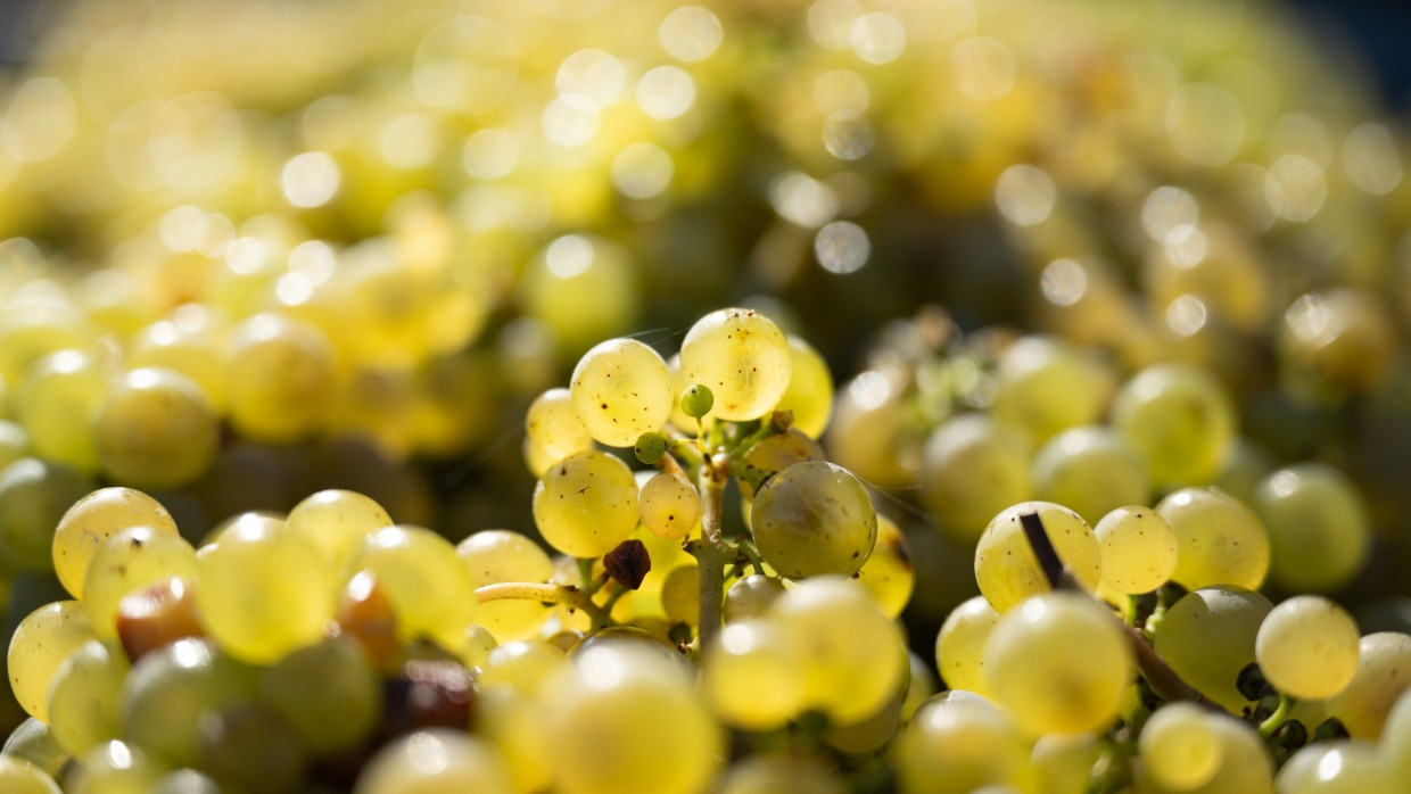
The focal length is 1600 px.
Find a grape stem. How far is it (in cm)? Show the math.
Pixel: (1135, 636)
Endpoints: (1018, 517), (1212, 706)
Span in pixels = sqrt((1212 - 1018)^2 + (706 - 517)^2) = 271 px
Physical span: about 2.8 cm
Depth = focal length * physical span / span in pixels = 1600 * 2.8 / 271 = 16.5 cm
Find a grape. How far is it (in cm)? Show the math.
Pixel: (1058, 664)
Endpoints: (987, 641), (1127, 687)
Span in pixels = sqrt((1127 - 987)^2 + (687 - 641)^2) = 147 px
Physical span: about 1.4 cm
Depth = focal length * physical span / span in pixels = 1600 * 1.4 / 147 = 15.2 cm
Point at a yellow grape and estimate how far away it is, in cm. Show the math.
Pixel: (739, 362)
Endpoints: (703, 317), (772, 407)
Span in pixels = sqrt((772 - 703)^2 + (407 - 317)^2) = 113 px
Physical span: about 1.3 cm
Depth = focal length * physical span / span in pixels = 1600 * 1.3 / 113 = 18.4 cm
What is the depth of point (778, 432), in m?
0.188
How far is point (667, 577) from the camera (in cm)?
18.6
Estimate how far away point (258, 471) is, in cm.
22.4
